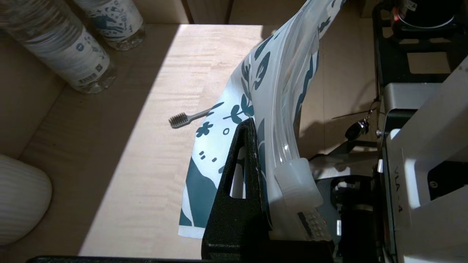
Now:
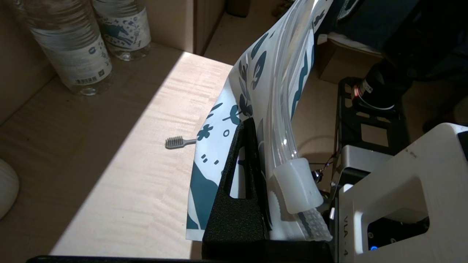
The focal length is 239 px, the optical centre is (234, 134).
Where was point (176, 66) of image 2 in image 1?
[174, 41]
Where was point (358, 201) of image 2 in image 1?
[408, 149]
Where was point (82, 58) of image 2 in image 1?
[73, 57]
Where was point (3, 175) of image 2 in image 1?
[32, 180]
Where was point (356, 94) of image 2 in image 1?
[396, 18]
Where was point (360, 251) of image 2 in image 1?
[417, 205]
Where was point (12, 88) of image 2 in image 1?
[31, 102]
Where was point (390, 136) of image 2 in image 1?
[451, 59]
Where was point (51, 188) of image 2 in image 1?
[77, 185]
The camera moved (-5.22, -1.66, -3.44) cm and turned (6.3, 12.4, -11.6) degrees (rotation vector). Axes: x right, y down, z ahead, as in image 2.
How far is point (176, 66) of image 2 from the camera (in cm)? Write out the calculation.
Same point in image 1: (174, 41)
Lens distortion: small
Corrected for the turn = (174, 41) rotated by (-6.3, -12.4, 11.6) degrees = (138, 49)
Shift in x = 138 - 176 = -38 px
Pixels from centre = 138 - 234 = -96 px
Depth = (focal length * move right - pixels from centre * move ahead) / shift = (239 * (-5.22) - (-96) * (-3.44)) / (-38) = (-1247.58 - 330.24) / (-38) = -1577.82 / (-38) = 41.5 cm
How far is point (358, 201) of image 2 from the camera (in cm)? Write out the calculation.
Same point in image 1: (408, 149)
Lens distortion: small
Corrected for the turn = (408, 149) rotated by (-6.3, -12.4, 11.6) degrees = (333, 199)
Shift in x = 333 - 358 = -25 px
Pixels from centre = 333 - 234 = 99 px
Depth = (focal length * move right - pixels from centre * move ahead) / shift = (239 * (-5.22) - 99 * (-3.44)) / (-25) = (-1247.58 - (-340.56)) / (-25) = -907.02 / (-25) = 36.3 cm
